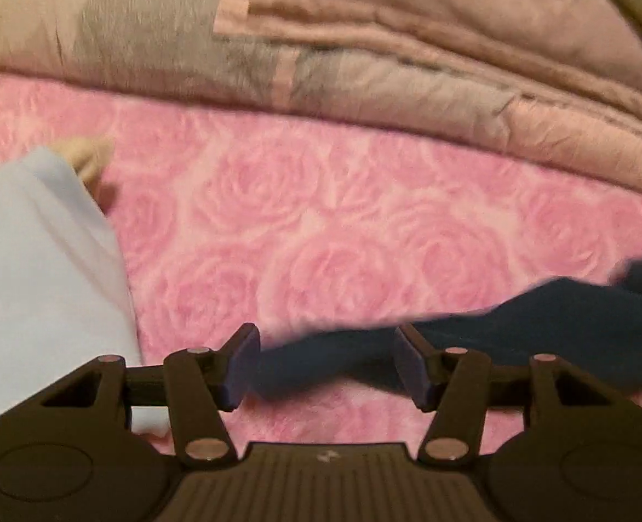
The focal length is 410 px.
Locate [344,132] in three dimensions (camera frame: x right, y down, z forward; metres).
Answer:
(0.028, -0.150, 0.461)

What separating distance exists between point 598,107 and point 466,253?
27.8 centimetres

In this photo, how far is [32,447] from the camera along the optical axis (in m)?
0.053

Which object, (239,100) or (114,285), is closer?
(114,285)

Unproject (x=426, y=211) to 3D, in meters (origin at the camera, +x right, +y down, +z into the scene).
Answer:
(0.108, -0.049, 0.402)

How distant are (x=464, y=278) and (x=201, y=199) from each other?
0.882ft

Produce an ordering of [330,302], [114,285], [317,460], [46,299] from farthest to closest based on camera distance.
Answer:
[330,302], [114,285], [46,299], [317,460]

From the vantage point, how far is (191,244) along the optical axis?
365 millimetres

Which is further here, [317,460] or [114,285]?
[114,285]

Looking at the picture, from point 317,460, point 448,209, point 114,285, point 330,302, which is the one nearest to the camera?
point 317,460

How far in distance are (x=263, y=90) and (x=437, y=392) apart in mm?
434

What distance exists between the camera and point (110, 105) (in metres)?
0.480

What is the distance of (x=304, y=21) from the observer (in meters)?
0.404

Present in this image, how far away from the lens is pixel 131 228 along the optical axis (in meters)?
0.371

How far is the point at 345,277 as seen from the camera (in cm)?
35.6

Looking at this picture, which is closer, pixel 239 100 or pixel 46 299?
pixel 46 299

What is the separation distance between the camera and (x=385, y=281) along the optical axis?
13.98 inches

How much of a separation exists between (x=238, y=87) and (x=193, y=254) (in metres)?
0.220

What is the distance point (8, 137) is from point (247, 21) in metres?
0.410

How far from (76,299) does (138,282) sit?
9.5 centimetres

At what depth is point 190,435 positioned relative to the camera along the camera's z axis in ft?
0.221

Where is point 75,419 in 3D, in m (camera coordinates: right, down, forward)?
(-0.047, 0.032, 0.064)

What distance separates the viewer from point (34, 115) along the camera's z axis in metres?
0.469
